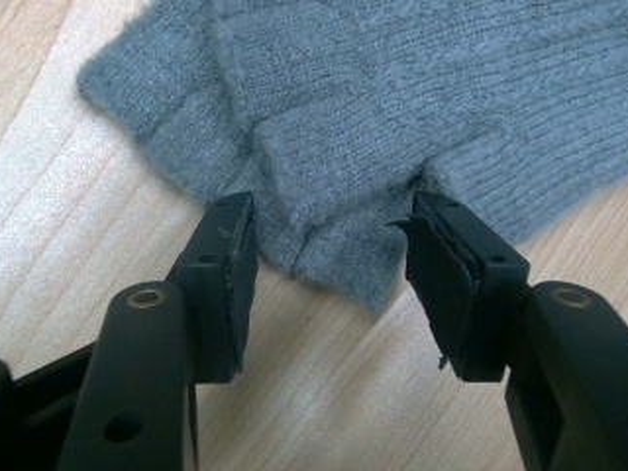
The grey knit @ [438, 89] sits 10.6 cm from the camera.
The camera's distance to point [228, 256] comes out to 7.6 cm.
Point [458, 142] lies at roughly 10.4 cm from the camera.
